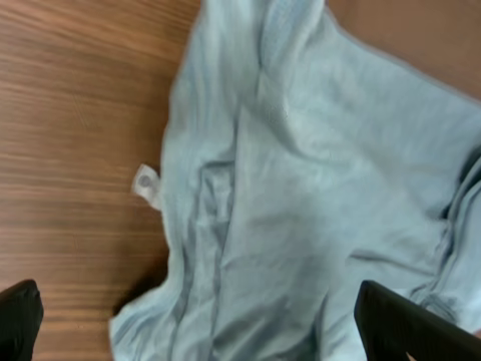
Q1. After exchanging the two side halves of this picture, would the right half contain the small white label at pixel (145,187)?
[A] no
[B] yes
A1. [B] yes

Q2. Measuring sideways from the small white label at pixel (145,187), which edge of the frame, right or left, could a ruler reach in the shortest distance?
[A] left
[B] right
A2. [A] left

